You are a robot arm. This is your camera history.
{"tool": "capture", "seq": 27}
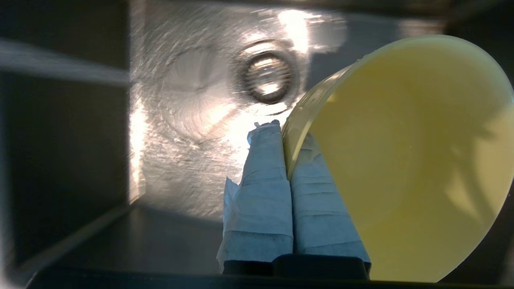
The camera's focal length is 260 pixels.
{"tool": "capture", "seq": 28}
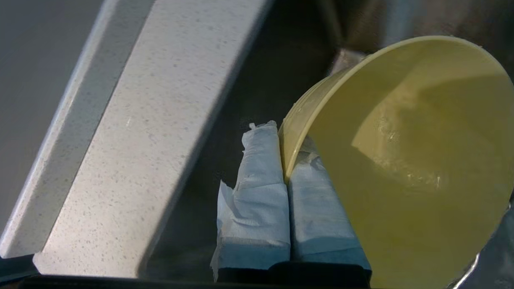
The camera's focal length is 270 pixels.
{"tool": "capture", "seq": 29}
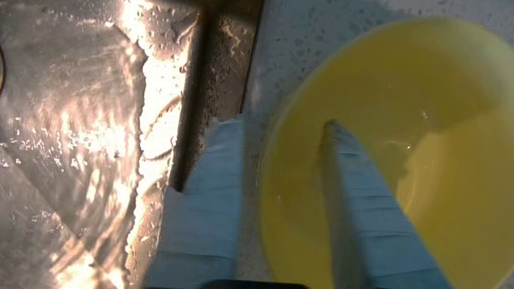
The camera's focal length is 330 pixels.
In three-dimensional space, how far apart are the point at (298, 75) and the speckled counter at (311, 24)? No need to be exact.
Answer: Roughly 2 centimetres.
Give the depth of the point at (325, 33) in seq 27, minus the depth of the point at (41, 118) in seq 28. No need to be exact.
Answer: 10 centimetres.
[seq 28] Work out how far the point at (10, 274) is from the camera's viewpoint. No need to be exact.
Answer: Roughly 35 centimetres.
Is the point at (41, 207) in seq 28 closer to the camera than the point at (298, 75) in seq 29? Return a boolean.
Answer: False
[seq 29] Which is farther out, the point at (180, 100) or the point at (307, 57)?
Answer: The point at (180, 100).
